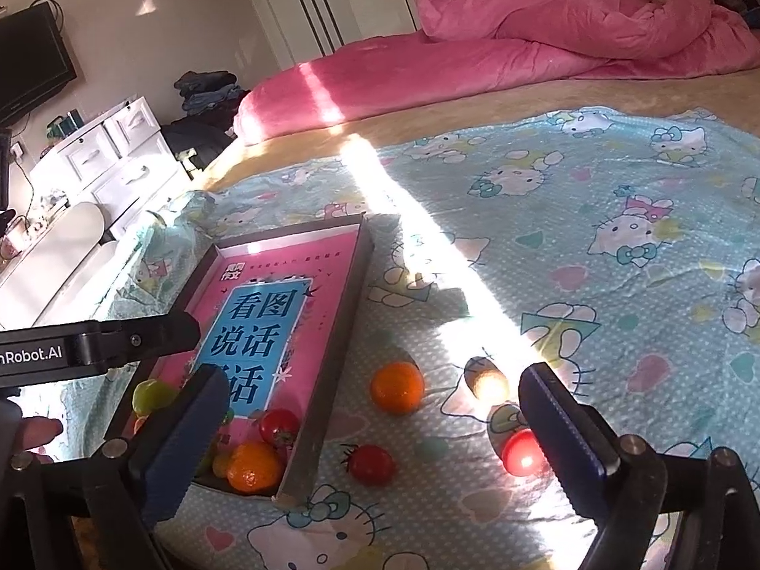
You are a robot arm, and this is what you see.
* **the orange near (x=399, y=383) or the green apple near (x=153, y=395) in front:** The orange
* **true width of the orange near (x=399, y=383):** 3.8 cm
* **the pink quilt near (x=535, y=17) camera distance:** 63.6 cm
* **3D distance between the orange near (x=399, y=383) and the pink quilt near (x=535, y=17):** 78.9 cm
